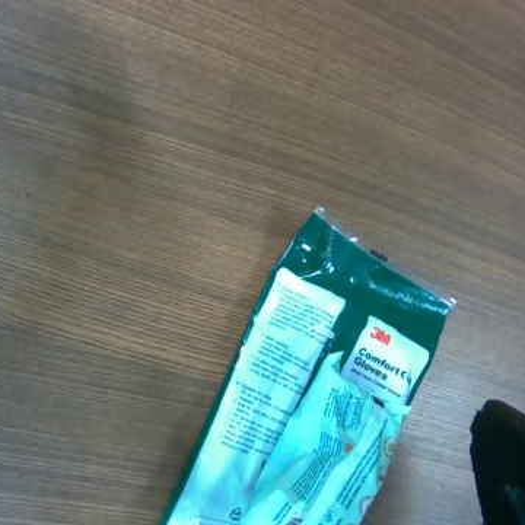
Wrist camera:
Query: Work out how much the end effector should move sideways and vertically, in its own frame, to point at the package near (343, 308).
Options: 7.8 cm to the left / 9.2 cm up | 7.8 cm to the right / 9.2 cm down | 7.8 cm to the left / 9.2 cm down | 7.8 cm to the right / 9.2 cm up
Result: 7.8 cm to the right / 9.2 cm down
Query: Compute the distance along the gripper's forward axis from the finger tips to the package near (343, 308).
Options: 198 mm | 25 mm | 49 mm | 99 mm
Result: 198 mm
